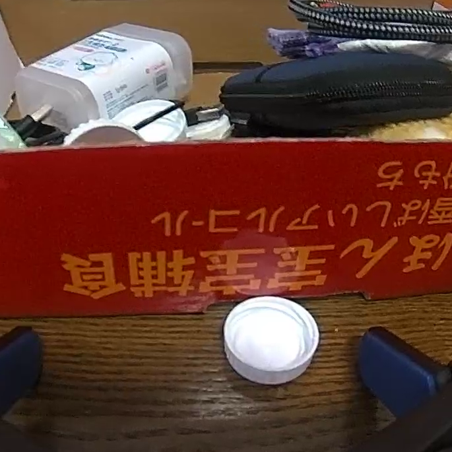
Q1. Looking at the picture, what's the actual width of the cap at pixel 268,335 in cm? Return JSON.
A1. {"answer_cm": 3.0}

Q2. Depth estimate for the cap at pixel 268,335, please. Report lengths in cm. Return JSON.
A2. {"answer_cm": 14.9}

